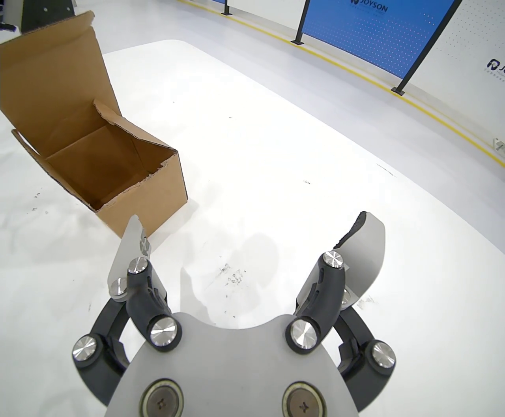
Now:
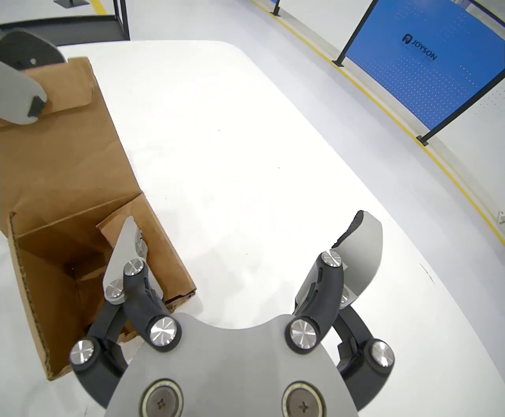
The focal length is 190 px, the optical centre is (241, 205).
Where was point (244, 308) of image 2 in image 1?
[216, 217]
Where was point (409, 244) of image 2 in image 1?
[365, 151]
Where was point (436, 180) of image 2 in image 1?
[421, 124]
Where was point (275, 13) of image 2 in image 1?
[226, 13]
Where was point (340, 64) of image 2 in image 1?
[299, 42]
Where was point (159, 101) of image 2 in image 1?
[120, 93]
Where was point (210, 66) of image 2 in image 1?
[160, 59]
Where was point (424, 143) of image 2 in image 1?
[400, 92]
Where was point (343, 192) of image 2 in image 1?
[294, 124]
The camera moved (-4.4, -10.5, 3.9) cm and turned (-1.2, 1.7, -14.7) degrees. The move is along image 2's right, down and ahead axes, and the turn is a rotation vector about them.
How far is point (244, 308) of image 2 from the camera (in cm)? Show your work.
Same point in image 1: (216, 217)
Lens distortion: small
With the camera's turn undone = (216, 217) rotated by (1.2, -1.7, 14.7) degrees = (209, 206)
Parallax in y = 206 - 308 = -102 px
Pixels from centre = 206 - 205 = 1 px
Depth = (focal length * move down - pixels from centre * move ahead) / parallax = (190 * (-10.5) - 1 * 3.9) / (-102) = (-1995 - 3.9) / (-102) = -1998.9 / (-102) = 19.6 cm
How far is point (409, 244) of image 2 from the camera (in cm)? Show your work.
Same point in image 1: (365, 151)
Lens distortion: too large to triangulate
Depth by eye ~ 28.2 cm
